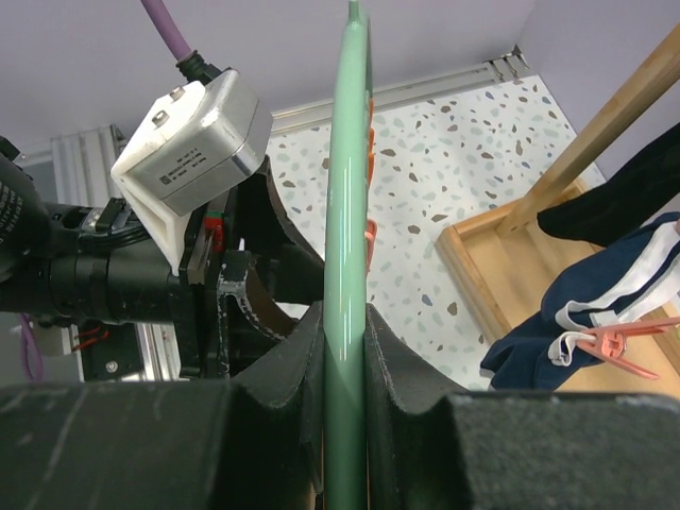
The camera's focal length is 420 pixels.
**Checking: how far is the spot at pixel (266, 167) from my camera right now? Tell me briefly.**
Around 22 centimeters.

**the depth at the spot at pixel (448, 201)? Tell me briefly.**
Maybe 65 centimeters.

**What is the distance between the camera and the spot at pixel (502, 269)? Tell me briefly.**
That's 61 centimeters.

**Between the spot at pixel (337, 237) and the spot at pixel (460, 243), what's closest to the camera? Tell me briefly.**
The spot at pixel (337, 237) is nearer.

**how far away is the spot at pixel (337, 237) from the spot at pixel (266, 167)
Tell me briefly.**
About 11 centimeters.

**Of the two, the spot at pixel (148, 131) and the spot at pixel (367, 413), which is closest to the camera? Tell me briefly.**
Going with the spot at pixel (367, 413).

